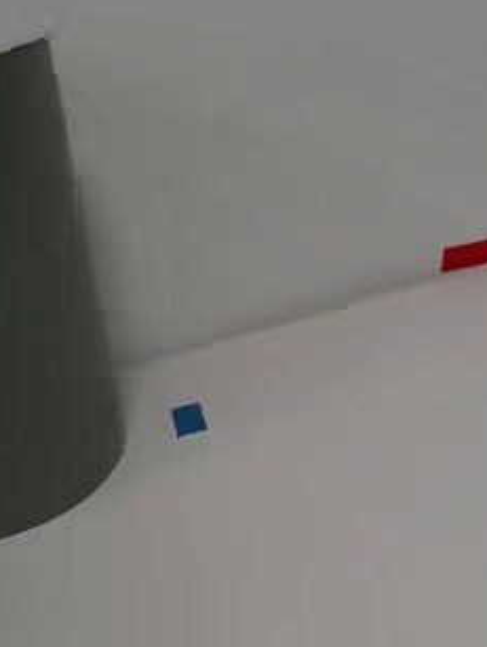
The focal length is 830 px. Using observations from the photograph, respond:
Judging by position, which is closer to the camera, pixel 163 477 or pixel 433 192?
pixel 163 477

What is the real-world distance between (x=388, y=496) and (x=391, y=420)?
7.3cm

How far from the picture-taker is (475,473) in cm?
40.6

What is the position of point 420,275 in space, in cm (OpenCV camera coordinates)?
(13.2, -3.4, 64.5)

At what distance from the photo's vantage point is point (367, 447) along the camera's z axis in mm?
443

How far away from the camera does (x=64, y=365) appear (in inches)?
16.64

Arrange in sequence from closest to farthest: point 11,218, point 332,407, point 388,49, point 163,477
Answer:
point 11,218 < point 163,477 < point 332,407 < point 388,49

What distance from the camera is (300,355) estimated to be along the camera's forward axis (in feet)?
1.859

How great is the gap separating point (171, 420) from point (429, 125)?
273 mm

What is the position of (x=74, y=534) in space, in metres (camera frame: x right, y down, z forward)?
(-0.088, 0.110, 0.418)

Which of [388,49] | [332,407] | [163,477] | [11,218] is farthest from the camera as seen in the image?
[388,49]

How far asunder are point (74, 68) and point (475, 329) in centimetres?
30.2

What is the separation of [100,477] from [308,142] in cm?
27.3

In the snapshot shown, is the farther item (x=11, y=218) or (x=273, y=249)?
(x=273, y=249)

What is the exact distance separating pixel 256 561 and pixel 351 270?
0.305 metres

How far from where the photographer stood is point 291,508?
404 millimetres

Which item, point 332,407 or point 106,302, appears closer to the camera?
point 332,407

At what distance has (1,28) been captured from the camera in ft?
1.678

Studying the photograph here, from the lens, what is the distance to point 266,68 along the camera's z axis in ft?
1.843

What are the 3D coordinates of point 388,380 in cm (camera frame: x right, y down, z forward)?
(8.7, 3.6, 51.0)

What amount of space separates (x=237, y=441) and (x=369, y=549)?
13.0cm

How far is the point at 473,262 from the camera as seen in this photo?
651 mm

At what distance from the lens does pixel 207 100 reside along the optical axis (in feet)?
1.834
